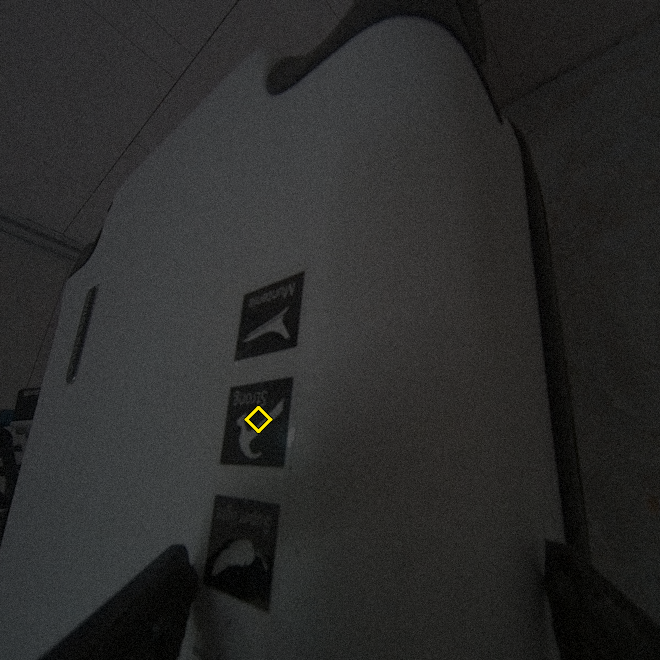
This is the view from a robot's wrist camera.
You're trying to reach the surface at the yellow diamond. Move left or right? left
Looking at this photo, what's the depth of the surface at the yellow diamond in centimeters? 9.8 cm
